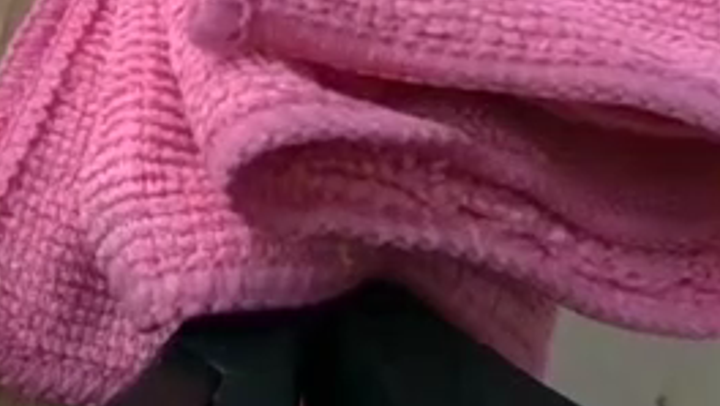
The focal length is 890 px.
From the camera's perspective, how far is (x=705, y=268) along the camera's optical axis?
0.10m

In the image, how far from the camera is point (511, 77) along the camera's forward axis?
84 millimetres

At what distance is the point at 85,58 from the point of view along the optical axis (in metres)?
0.11

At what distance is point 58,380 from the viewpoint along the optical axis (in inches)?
4.07

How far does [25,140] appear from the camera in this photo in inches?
4.18

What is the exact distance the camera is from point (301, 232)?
3.23 inches

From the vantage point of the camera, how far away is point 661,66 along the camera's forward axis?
0.284ft

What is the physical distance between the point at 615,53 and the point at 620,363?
73 millimetres

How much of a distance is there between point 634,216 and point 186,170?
44 mm

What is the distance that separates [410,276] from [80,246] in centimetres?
4.0

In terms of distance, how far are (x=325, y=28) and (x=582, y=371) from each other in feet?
0.27

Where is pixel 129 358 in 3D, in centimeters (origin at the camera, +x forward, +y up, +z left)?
(10.4, -1.8, 2.7)

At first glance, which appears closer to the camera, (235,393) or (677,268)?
(235,393)

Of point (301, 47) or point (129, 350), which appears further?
point (129, 350)

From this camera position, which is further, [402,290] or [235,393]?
[402,290]

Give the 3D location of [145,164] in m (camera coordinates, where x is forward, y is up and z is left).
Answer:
(0.085, 0.004, 0.021)

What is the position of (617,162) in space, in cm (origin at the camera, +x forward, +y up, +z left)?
(9.2, 0.4, -2.5)

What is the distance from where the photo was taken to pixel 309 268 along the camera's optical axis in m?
0.09

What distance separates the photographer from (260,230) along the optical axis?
8.2 centimetres

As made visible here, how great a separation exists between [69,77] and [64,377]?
38mm

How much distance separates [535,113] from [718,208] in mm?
22
